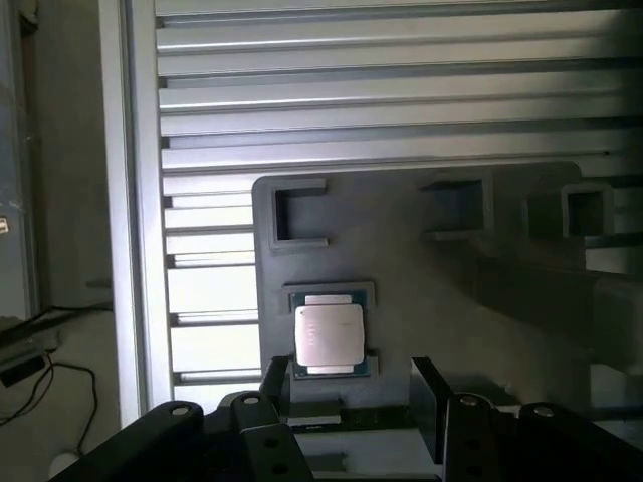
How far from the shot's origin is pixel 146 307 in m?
0.262

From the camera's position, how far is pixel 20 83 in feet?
3.179

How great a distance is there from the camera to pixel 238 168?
0.259 m

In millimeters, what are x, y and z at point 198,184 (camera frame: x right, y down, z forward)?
(-80, -40, 258)

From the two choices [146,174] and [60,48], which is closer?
[146,174]

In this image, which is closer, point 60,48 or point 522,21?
point 522,21

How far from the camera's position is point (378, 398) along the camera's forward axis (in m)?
0.253

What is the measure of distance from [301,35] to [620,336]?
23.8 cm

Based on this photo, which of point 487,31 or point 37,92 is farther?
point 37,92

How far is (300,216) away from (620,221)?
0.213 meters

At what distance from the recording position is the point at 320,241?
0.696 feet

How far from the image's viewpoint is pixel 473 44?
256 mm

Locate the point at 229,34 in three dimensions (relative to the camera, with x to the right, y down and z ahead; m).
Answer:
(-0.060, -0.138, 0.256)

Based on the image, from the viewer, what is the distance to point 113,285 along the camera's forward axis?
248 mm

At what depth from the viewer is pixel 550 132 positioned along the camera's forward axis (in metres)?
0.258

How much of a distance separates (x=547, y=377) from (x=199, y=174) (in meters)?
0.263

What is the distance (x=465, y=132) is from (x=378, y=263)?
0.104 meters

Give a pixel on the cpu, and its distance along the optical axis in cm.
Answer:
(330, 337), 23.7 cm
